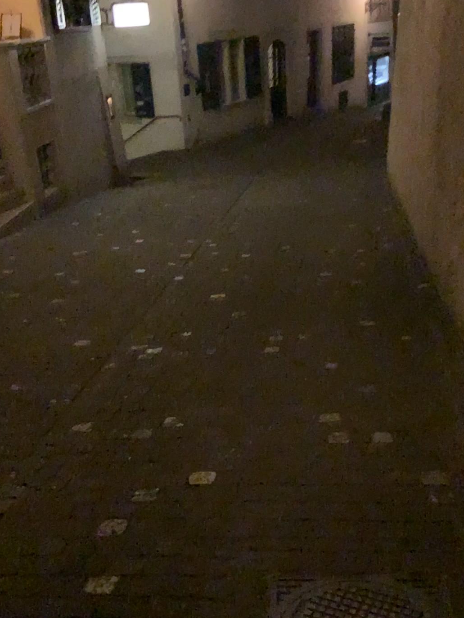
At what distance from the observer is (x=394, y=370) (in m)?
3.67

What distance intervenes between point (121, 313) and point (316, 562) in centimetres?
307

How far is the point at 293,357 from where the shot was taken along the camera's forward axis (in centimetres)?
401

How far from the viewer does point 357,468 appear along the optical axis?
9.10ft

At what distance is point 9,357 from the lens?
431 cm

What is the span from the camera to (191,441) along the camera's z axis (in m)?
3.13

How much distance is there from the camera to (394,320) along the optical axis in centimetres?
443

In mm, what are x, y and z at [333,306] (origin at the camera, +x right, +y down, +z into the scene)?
(689, -16, 4811)

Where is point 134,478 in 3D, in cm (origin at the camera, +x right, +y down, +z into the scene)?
(-38, 67, 285)

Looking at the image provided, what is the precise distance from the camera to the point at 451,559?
7.21ft

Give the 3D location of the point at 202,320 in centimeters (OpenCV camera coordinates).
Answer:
(-20, 7, 479)

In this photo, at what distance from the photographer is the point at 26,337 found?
464cm

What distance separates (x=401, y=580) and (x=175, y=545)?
738 mm

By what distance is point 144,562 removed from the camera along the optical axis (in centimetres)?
231

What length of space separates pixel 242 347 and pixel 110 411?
1.01m
